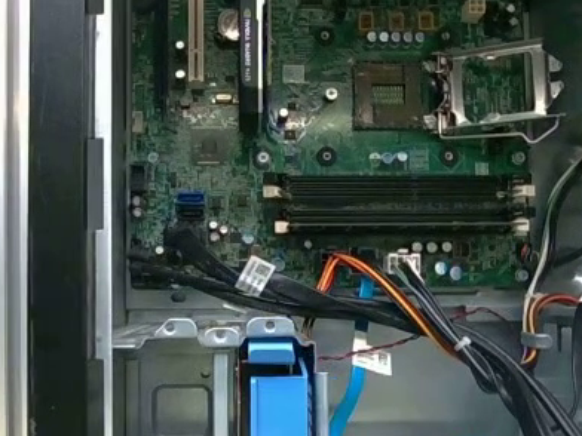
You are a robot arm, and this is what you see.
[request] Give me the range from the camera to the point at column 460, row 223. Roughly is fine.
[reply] 35 centimeters
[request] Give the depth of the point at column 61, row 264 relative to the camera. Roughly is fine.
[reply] 19 centimeters
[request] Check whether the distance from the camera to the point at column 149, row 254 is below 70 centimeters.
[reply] yep
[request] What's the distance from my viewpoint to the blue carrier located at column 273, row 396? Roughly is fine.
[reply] 21 centimeters
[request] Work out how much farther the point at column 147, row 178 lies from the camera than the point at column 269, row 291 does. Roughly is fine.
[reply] 6 centimeters
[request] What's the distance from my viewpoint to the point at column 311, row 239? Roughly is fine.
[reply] 36 centimeters
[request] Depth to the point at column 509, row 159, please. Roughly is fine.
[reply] 37 centimeters
